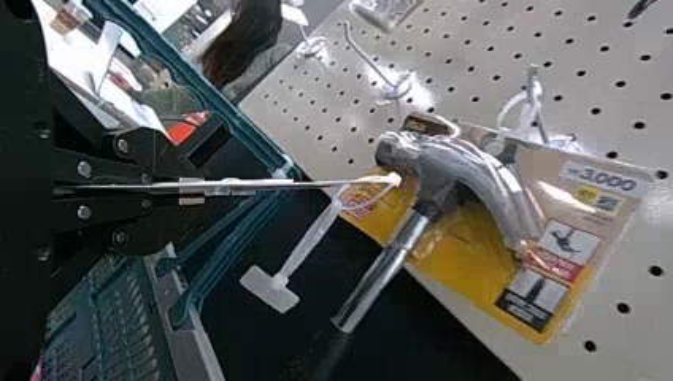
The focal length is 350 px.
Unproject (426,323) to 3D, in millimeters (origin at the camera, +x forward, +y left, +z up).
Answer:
(244, -60, -96)

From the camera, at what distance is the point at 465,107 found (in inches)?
12.37

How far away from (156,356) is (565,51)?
0.394 m

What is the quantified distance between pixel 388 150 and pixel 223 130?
36.3 cm

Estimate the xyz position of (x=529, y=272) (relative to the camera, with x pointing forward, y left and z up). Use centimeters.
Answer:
(15.1, -8.3, -3.7)

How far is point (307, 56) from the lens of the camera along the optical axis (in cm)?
48.1

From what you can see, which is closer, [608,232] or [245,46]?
[608,232]

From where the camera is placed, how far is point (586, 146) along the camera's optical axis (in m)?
0.248

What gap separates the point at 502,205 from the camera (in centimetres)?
14.9

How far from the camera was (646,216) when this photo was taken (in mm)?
211

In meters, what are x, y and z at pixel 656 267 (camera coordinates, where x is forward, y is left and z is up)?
(0.199, -0.182, -0.046)

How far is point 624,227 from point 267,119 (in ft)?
1.270

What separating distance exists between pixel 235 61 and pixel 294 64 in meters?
1.025

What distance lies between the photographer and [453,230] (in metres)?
0.177

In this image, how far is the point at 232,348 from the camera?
31.0 centimetres

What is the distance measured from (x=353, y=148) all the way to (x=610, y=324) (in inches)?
9.55

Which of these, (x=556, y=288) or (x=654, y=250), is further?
(x=654, y=250)

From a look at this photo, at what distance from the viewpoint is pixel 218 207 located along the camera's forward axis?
42.8cm

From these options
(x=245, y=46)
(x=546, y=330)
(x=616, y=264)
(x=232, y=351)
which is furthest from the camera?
(x=245, y=46)

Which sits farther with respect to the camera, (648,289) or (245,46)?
(245,46)

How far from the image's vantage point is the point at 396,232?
180 mm

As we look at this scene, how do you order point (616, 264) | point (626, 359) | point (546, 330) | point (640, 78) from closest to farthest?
1. point (546, 330)
2. point (626, 359)
3. point (616, 264)
4. point (640, 78)

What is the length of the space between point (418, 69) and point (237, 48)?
1.245 metres
